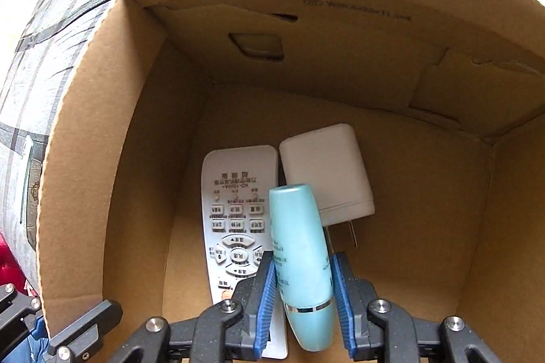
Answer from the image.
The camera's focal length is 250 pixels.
Prompt: If a vertical line is drawn on the image halfway between the white charger plug and the grey remote control, is the grey remote control to its right or left?
A) left
B) right
Response: A)

Prompt: If the arm must grab whichever item is horizontally nearer the left edge of the image, which does it take, the white charger plug or the grey remote control?
A) the white charger plug
B) the grey remote control
Response: B)

Prompt: With image rows numbered from the top starting at zero, is the row number of the white charger plug larger than that of the teal bottle at (x=299, y=258)?
A) no
B) yes
Response: A)

Prompt: Suppose the wrist-camera picture is spun 180 degrees. Of the teal bottle at (x=299, y=258) or the white charger plug, which ends up closer to the image's bottom?
A) the white charger plug
B) the teal bottle
Response: A)

